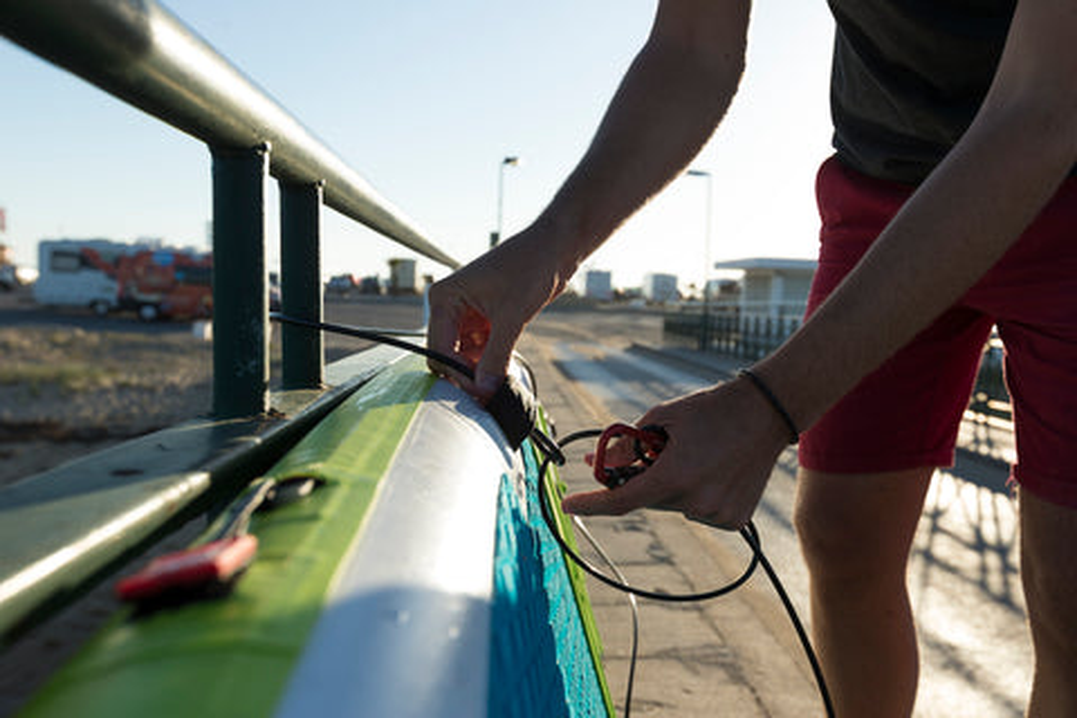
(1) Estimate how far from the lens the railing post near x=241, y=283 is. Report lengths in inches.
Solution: 40.9 inches
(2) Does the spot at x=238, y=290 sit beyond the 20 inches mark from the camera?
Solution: Yes
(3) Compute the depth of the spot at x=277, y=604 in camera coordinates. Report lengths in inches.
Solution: 25.9 inches
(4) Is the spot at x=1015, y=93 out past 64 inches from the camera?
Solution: No
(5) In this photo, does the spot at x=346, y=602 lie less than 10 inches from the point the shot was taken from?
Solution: No
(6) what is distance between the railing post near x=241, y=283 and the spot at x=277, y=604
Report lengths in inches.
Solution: 18.0 inches
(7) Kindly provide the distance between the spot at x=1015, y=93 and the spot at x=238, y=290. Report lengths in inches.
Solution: 28.0 inches
